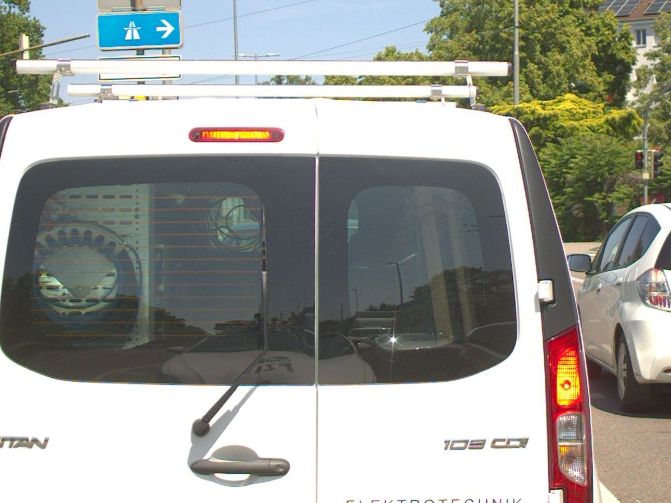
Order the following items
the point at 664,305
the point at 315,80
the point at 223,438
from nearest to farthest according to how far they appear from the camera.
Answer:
the point at 223,438 < the point at 315,80 < the point at 664,305

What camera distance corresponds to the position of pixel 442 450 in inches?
174

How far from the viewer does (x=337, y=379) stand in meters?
4.40

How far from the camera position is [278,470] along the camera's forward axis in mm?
4410

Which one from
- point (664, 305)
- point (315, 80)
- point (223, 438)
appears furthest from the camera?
point (664, 305)

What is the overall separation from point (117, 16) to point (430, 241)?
21.8 m

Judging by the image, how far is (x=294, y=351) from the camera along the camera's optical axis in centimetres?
437

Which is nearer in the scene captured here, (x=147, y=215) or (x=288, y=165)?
(x=288, y=165)

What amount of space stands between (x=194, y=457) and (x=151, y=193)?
65 centimetres

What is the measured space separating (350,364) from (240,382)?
26 centimetres

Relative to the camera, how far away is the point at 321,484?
14.5 ft

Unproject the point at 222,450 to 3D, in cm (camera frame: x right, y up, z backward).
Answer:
(-27, -47, -442)

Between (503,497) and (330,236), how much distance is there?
0.75 meters

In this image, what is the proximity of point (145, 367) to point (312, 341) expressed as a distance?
42cm

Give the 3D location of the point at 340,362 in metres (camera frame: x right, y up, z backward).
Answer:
(0.01, -0.26, -4.36)

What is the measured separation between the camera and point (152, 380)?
14.4 ft

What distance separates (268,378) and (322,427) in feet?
0.68

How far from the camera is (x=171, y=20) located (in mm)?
26193

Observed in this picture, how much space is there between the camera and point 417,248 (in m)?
4.91

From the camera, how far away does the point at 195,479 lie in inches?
173

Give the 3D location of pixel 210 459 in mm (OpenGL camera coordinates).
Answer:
(-295, -488, -4398)

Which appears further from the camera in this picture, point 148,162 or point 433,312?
point 433,312

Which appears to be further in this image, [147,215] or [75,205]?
[147,215]
